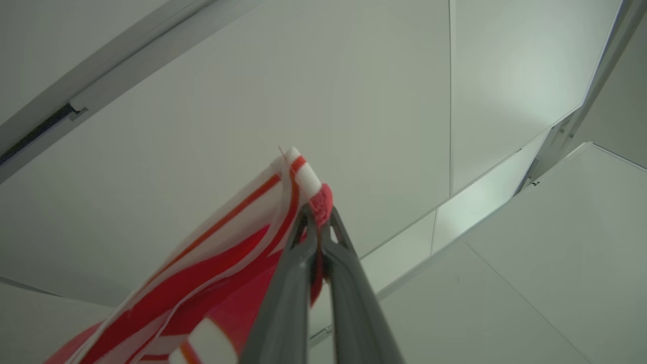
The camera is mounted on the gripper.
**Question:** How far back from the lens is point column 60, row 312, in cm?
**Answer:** 32.8 centimeters

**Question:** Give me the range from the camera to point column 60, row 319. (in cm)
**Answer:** 32.0 centimeters

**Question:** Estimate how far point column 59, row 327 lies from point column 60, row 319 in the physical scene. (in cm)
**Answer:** 1.6 centimeters

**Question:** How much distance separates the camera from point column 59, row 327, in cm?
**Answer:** 30.9 centimeters

